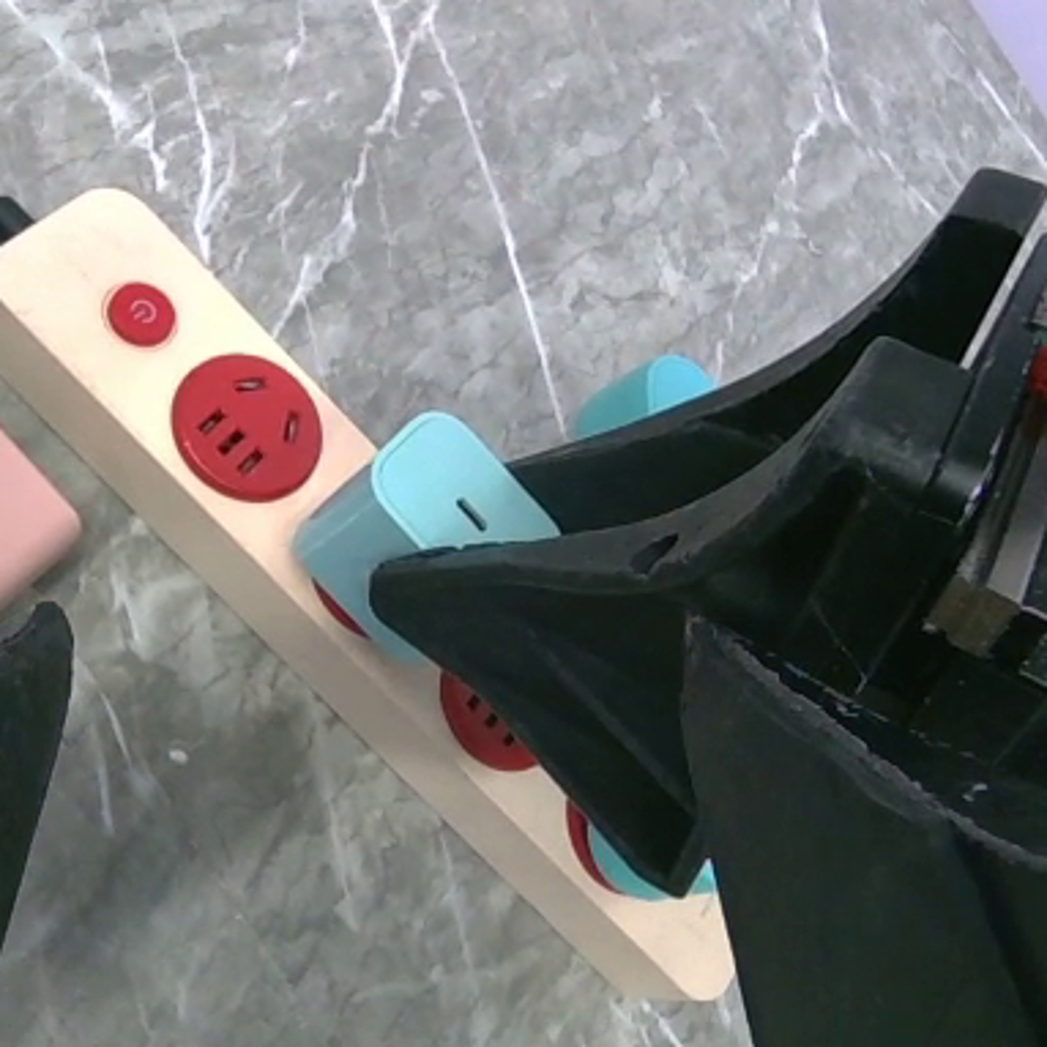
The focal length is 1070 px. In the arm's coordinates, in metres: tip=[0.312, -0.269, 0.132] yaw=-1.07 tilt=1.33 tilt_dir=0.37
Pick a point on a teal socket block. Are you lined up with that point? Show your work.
Teal socket block: at (433, 493)
Where the gripper would land, going straight down: (145, 773)
Error right in the picture ≈ 0.027 m
Error up in the picture ≈ 0.043 m
Picture right, in the arm's axes = (cos(yaw), sin(yaw)) = (cos(-1.07), sin(-1.07)) = (0.480, -0.877)
Picture up, in the arm's axes = (-sin(yaw), cos(yaw)) = (0.877, 0.480)
Move = error right × picture right + error up × picture up = 0.027 × (0.480, -0.877) + 0.043 × (0.877, 0.480) = (0.051, -0.003) m
New position = tip + move = (0.312, -0.269) + (0.051, -0.003) = (0.363, -0.272) m
Length of the move = √(0.051² + (-0.003)²) = 0.051 m
Lined up (within 0.02 m)? 0.051 ≥ 0.02, so no
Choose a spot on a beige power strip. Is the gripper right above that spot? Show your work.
Beige power strip: at (56, 323)
Where the gripper would land, going straight down: (145, 773)
Error right in the picture ≈ -0.040 m
Error up in the picture ≈ 0.089 m
Picture right, in the arm's axes = (cos(yaw), sin(yaw)) = (cos(-1.07), sin(-1.07)) = (0.480, -0.877)
Picture up, in the arm's axes = (-sin(yaw), cos(yaw)) = (0.877, 0.480)
Move = error right × picture right + error up × picture up = -0.040 × (0.480, -0.877) + 0.089 × (0.877, 0.480) = (0.059, 0.078) m
New position = tip + move = (0.312, -0.269) + (0.059, 0.078) = (0.371, -0.191) m
Length of the move = √(0.059² + 0.078²) = 0.098 m
Lined up (within 0.02 m)? 0.098 ≥ 0.02, so no
